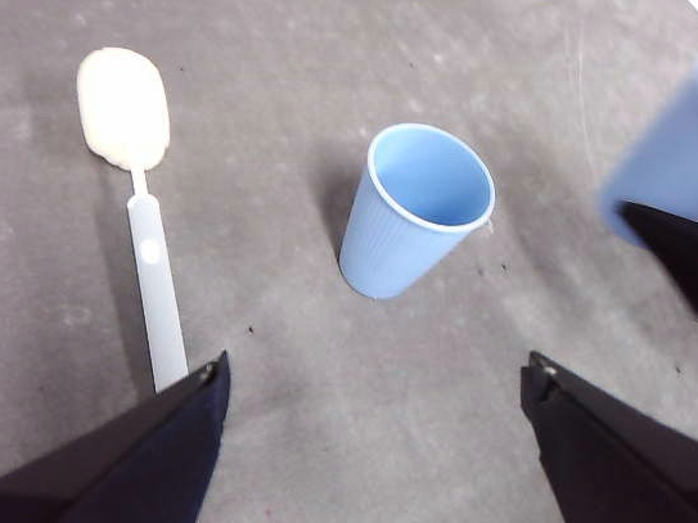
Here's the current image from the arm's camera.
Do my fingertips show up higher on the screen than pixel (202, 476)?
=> yes
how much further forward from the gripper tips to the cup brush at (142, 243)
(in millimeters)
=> 226
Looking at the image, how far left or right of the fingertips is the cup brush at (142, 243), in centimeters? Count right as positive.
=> -14.5
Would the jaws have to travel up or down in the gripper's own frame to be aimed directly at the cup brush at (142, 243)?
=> down
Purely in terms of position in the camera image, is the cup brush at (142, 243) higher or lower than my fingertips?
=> higher
